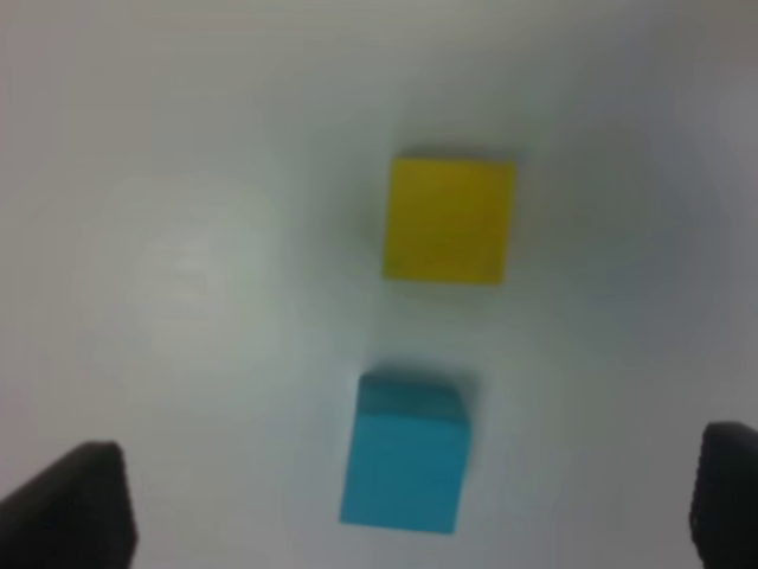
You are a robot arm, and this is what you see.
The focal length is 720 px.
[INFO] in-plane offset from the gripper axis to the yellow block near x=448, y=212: Right by 0.9 inches, up by 0.2 inches
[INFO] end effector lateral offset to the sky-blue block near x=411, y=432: Right by 0.4 inches
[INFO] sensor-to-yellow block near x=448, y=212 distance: 9.1 inches
